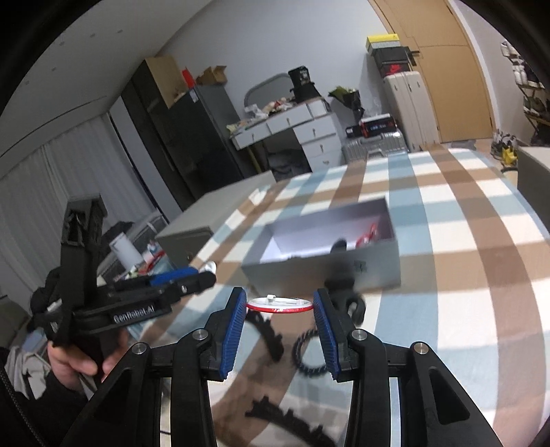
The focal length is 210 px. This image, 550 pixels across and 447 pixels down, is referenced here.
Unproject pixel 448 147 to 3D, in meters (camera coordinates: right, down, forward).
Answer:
(1.557, -0.854, 1.378)

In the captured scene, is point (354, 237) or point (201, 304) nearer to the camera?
point (354, 237)

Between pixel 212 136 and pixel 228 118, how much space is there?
31.1cm

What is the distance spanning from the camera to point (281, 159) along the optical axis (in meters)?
2.009

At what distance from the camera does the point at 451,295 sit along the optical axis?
15.7 centimetres

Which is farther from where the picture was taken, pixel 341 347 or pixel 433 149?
pixel 433 149

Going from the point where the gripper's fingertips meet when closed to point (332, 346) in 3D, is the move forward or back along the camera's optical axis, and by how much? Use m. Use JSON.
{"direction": "back", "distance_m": 0.056}

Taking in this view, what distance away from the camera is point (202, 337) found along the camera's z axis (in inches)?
2.88

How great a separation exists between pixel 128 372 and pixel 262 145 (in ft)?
7.838

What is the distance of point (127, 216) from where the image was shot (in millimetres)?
2688

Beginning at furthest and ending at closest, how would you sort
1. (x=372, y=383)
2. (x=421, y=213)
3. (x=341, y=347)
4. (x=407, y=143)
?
(x=407, y=143) → (x=421, y=213) → (x=341, y=347) → (x=372, y=383)

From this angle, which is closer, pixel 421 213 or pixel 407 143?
pixel 421 213

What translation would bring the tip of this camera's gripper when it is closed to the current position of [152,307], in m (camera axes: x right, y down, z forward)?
(-0.096, 0.014, 0.000)

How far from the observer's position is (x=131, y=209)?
107.53 inches

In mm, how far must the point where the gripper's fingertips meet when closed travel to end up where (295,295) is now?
133

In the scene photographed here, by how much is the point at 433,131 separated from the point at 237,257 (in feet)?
5.434

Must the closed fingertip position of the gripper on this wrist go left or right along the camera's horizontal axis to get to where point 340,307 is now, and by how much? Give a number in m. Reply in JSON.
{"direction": "right", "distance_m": 0.054}

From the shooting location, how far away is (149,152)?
233.2 centimetres

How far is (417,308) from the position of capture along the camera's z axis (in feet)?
0.554

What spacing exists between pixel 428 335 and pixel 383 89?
2136mm

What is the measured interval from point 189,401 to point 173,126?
2605mm

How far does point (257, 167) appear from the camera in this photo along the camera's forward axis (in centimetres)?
211.6

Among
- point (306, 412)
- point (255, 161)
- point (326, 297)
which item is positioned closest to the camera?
point (326, 297)

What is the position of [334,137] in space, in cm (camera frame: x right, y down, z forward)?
(43.1, -82.0, 154.2)

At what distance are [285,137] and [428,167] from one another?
192.8 centimetres

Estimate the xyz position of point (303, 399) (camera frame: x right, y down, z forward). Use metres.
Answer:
(0.020, 0.141, 0.146)

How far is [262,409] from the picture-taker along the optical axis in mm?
144
